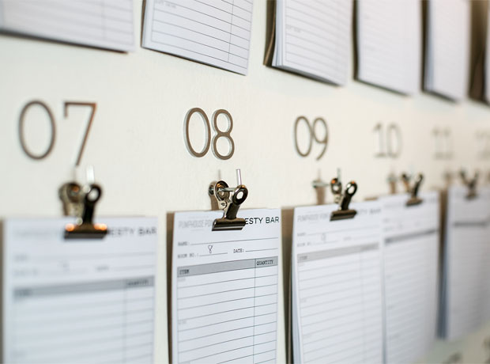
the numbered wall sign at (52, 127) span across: 57 mm
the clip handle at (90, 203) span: 31 mm
